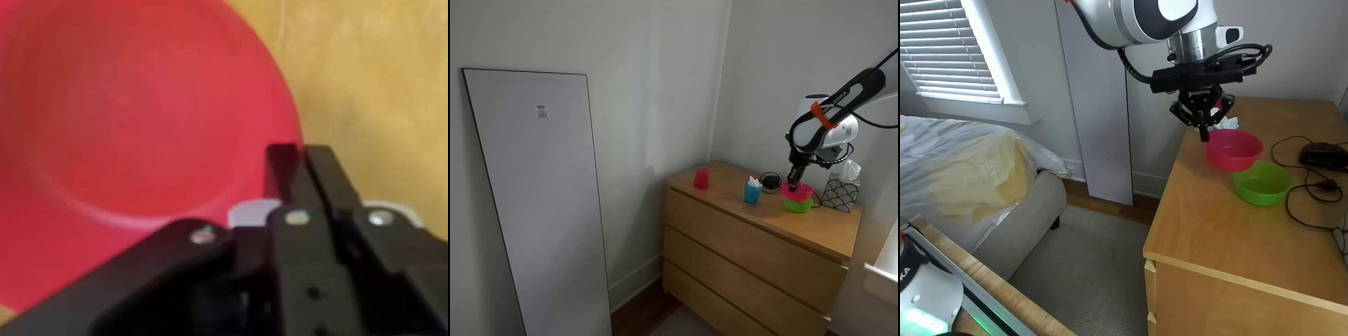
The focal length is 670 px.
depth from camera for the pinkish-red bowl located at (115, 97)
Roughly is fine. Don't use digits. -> two hundred twenty-two millimetres
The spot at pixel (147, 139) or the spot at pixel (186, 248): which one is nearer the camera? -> the spot at pixel (186, 248)
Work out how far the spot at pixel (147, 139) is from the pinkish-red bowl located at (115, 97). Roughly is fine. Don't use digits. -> eighteen millimetres
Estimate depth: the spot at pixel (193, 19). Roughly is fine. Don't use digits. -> two hundred three millimetres
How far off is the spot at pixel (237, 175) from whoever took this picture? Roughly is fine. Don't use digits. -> two hundred twenty-four millimetres
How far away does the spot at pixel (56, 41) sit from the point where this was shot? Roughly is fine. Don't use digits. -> two hundred ten millimetres
